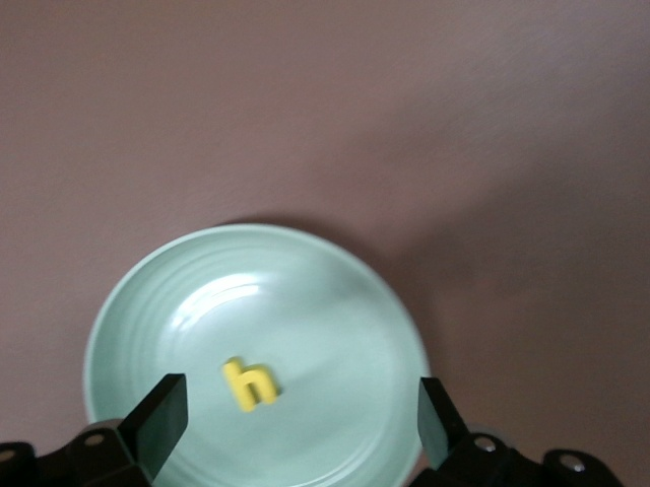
What's the distance from my viewpoint to the point at column 132, row 84? Tell me briefly.
I'd say 0.233 metres.
What's the depth of the point at column 81, row 92 in this frame? Tell me briefly.
That's 0.235 metres.
What's the camera's distance to the point at column 611, row 138? Tell me briefly.
Maybe 0.224 metres.
Measure the point at column 387, row 386 to the point at column 81, row 92, straight line. Tell me briefly.
Somewhere around 0.255 metres.
Would the point at column 5, row 278 be more than 0.1 metres from the camera in this shot? Return a boolean.
true
